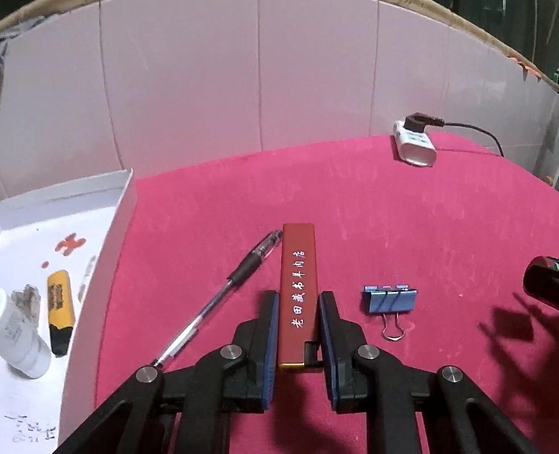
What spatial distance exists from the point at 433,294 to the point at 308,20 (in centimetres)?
35.6

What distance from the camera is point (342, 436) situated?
4.10 inches

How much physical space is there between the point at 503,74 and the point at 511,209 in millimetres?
568

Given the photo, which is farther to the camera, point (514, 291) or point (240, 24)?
point (240, 24)

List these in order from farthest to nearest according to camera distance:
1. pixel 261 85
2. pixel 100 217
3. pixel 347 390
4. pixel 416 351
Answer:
1. pixel 261 85
2. pixel 100 217
3. pixel 416 351
4. pixel 347 390

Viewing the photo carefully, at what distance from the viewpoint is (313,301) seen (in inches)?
4.26

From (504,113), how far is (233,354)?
928 mm

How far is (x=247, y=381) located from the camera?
6.8 centimetres

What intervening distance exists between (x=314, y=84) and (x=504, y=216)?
1.001ft

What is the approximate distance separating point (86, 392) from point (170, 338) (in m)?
0.07

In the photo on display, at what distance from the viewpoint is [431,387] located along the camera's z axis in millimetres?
60

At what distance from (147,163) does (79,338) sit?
259 mm

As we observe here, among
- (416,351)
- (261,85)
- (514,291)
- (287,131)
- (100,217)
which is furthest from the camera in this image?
(287,131)

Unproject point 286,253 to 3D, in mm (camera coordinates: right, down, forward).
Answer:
(3, 12, 128)

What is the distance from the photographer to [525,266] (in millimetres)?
183

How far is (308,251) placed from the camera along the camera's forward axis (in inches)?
5.08

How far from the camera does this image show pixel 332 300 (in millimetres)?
104

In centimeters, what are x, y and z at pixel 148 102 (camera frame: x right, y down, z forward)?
(-16.0, -15.0, 28.2)

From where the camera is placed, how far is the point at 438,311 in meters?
0.16

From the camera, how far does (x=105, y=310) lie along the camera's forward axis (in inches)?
6.35

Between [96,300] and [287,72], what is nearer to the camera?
[96,300]

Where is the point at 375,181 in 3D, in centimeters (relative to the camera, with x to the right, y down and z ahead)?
(11.2, -5.4, 30.6)

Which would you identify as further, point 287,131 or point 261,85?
point 287,131
